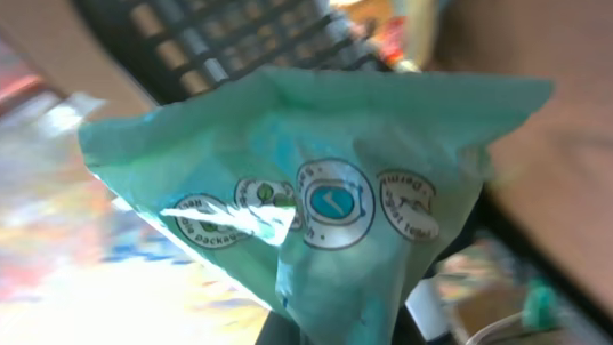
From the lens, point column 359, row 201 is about 7cm away.
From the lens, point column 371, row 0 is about 27cm away.
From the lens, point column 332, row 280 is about 6cm away.
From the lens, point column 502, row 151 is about 33cm away.
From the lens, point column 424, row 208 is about 7cm away.
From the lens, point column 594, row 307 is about 29cm away.
